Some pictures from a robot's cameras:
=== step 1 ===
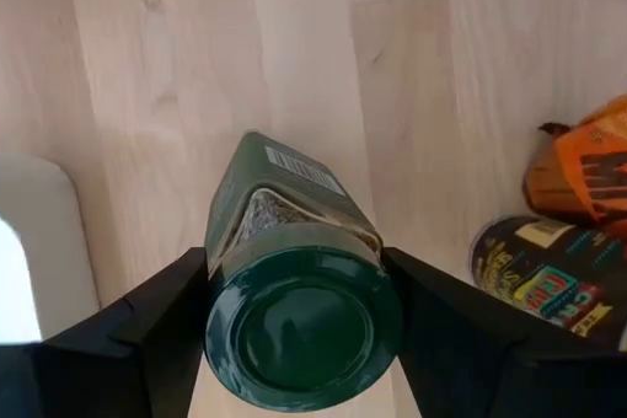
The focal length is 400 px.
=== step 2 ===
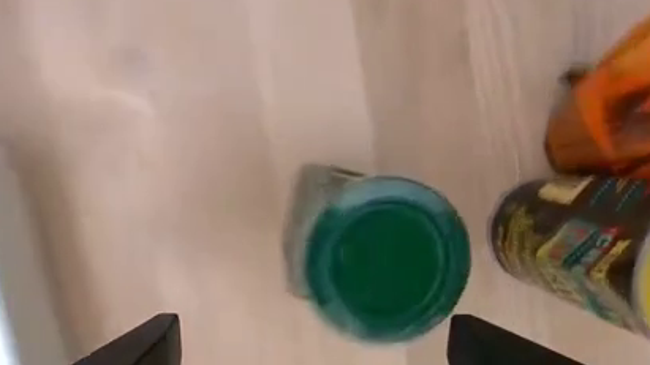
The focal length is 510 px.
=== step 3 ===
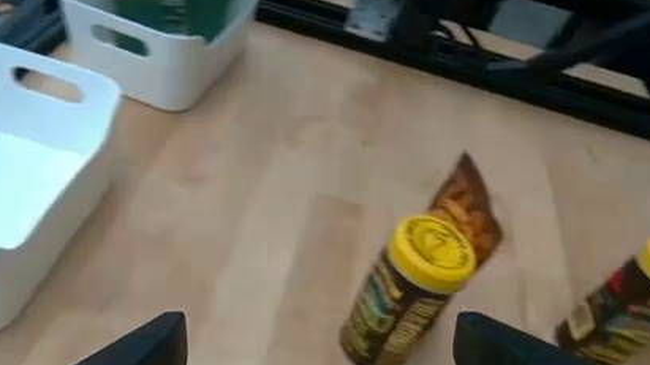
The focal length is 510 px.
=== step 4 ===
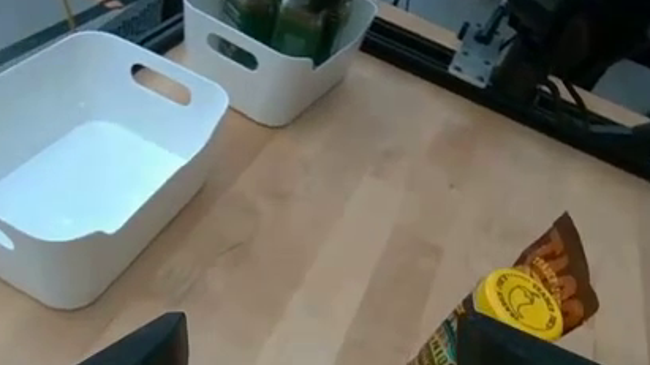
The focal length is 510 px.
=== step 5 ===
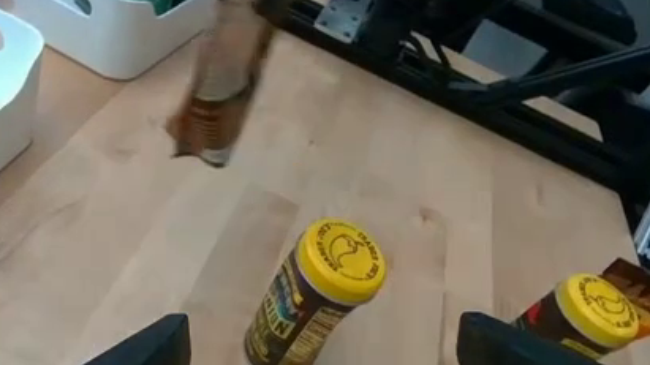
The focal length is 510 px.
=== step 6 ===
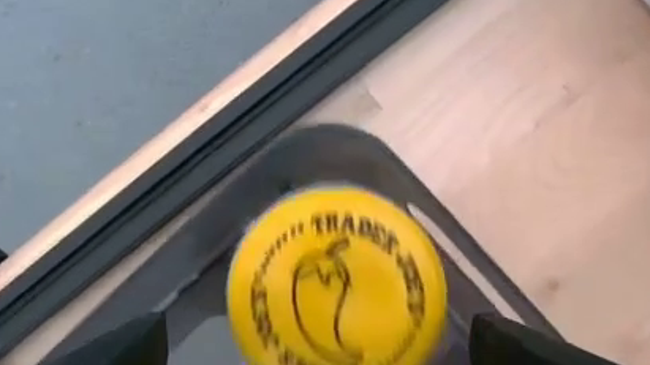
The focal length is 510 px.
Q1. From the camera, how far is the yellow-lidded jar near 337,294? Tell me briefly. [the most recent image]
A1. 10.8 cm.

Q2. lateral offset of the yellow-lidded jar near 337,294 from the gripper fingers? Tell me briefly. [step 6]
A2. Approximately 0.4 cm to the right.

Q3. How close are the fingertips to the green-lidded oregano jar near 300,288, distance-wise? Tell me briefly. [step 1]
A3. 2.6 cm in a straight line.

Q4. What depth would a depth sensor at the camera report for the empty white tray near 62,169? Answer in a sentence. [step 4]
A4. Its depth is about 40.8 cm.

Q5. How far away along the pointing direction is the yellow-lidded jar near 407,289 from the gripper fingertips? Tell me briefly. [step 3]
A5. Roughly 16.4 cm.

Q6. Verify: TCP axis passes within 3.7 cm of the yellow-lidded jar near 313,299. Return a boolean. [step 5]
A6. False

